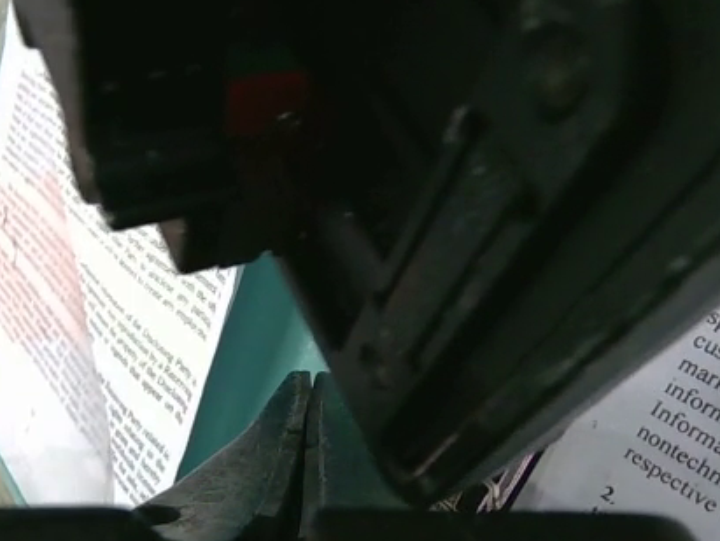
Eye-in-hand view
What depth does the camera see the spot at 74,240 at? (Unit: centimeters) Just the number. 24.6
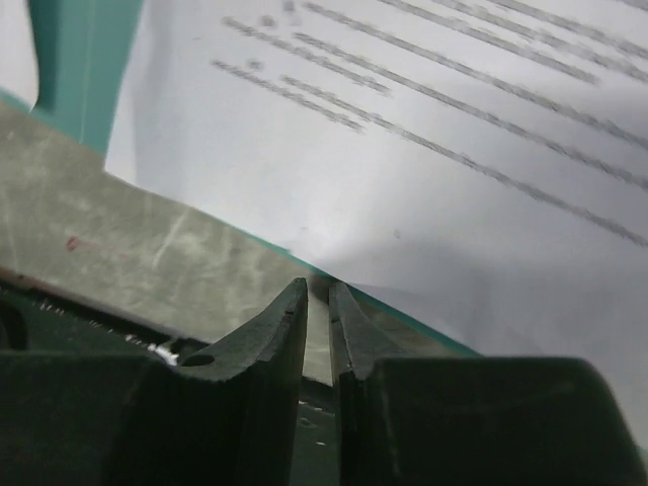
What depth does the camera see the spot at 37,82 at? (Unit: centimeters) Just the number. 17.3
